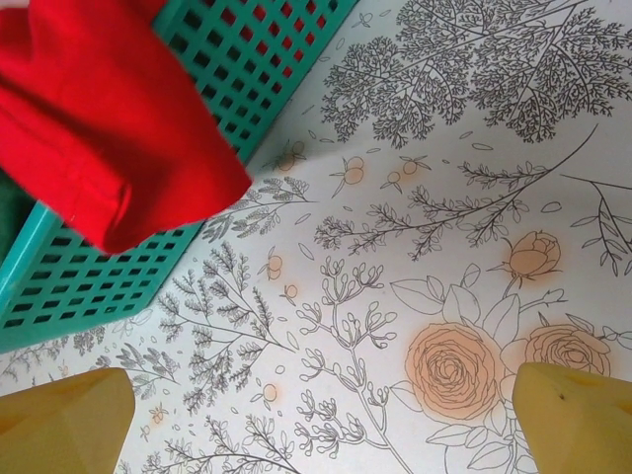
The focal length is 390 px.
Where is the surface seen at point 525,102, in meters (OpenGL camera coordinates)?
(0.088, 0.057, -0.162)

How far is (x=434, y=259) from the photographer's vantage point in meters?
0.171

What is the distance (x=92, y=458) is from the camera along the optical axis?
78mm

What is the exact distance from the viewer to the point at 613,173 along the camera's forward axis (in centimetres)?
14.1

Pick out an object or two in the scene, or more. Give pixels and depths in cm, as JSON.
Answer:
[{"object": "red shirt", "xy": [109, 128], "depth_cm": 12.7}]

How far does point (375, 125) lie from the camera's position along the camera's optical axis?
0.656 ft

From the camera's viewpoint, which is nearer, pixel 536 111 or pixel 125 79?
pixel 125 79

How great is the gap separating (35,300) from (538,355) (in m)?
0.220

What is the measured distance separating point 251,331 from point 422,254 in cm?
10.6

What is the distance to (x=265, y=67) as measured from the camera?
20.3 centimetres

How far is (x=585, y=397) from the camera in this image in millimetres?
71

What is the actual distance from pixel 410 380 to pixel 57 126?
0.164 metres

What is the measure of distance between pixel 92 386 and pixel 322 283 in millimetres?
130

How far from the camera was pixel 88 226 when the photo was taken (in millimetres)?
137

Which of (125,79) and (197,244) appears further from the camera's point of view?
(197,244)

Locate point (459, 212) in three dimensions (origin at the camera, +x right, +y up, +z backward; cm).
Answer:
(6.2, 1.0, -16.8)

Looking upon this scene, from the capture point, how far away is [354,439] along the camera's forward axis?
175 millimetres
